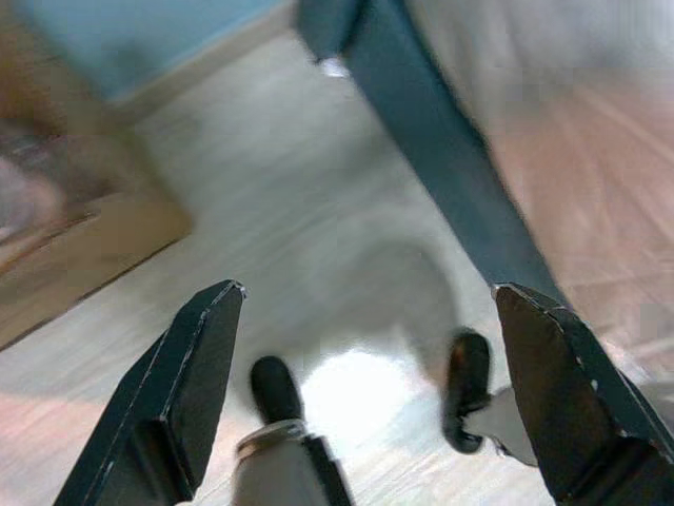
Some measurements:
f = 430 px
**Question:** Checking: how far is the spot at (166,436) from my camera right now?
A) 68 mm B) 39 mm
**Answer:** A

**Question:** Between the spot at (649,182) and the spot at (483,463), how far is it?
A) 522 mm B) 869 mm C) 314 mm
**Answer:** A

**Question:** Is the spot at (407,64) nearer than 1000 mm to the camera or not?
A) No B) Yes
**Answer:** B

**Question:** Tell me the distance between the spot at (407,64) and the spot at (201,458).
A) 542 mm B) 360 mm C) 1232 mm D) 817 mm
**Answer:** A

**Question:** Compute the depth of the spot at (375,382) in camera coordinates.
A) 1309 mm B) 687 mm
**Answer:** B

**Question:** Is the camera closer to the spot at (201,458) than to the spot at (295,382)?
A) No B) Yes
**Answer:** B

